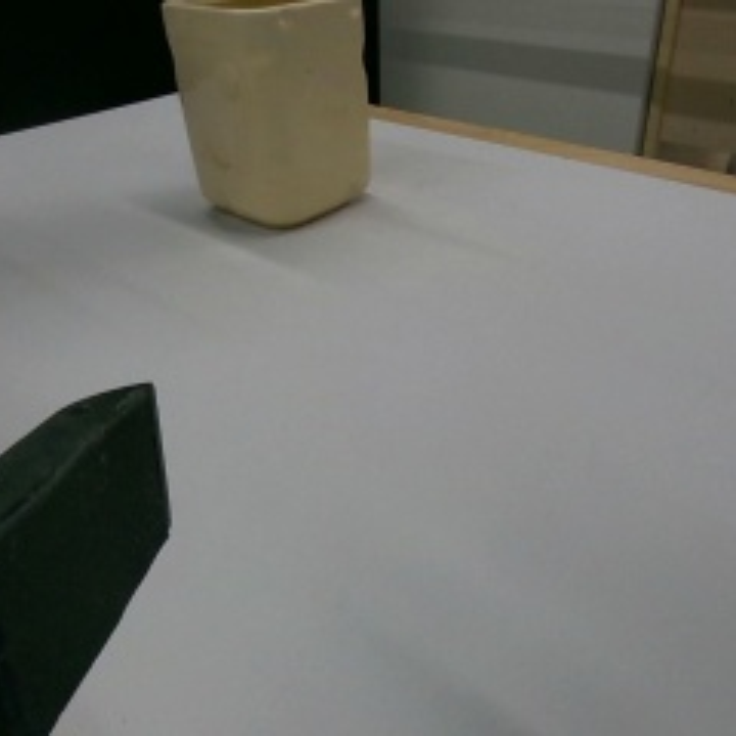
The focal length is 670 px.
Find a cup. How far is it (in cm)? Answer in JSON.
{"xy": [265, 53], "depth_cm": 30.9}
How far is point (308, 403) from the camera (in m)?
0.238
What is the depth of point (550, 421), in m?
0.225
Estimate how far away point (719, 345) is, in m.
0.260
